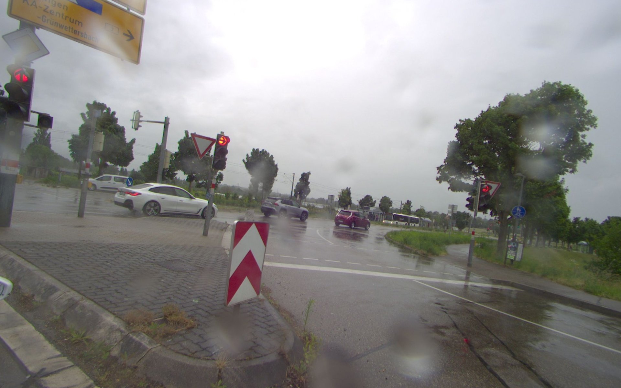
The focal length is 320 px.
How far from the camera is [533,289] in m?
9.97

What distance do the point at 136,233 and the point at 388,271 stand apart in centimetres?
733

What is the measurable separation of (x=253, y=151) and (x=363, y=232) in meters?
31.5

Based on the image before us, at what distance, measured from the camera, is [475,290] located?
8.76 metres

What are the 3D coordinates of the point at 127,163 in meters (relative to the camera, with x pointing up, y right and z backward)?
(4.59, -22.40, -38.84)

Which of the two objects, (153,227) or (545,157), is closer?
(153,227)

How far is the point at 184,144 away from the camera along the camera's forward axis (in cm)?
4218

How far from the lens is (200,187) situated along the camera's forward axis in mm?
61714

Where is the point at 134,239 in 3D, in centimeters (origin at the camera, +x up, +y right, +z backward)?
(-89, -444, -797)

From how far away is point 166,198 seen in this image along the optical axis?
14470 millimetres

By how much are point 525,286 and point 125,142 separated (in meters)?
42.2

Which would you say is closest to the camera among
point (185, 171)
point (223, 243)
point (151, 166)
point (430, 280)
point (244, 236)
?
point (430, 280)

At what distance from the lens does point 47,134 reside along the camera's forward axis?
753cm

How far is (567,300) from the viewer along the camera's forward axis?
9079 mm

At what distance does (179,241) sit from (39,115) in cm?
423

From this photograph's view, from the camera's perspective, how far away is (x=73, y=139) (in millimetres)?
34451

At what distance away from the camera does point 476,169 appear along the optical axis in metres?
19.5

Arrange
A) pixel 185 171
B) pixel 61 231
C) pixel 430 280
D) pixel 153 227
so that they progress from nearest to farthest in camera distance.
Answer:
pixel 61 231, pixel 430 280, pixel 153 227, pixel 185 171

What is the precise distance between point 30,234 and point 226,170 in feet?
17.0

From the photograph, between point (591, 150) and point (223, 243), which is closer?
point (223, 243)

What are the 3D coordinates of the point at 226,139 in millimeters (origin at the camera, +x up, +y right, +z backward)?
(1992, -2803, -10452)

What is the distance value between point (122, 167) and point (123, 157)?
1639 millimetres

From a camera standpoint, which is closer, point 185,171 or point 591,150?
point 591,150
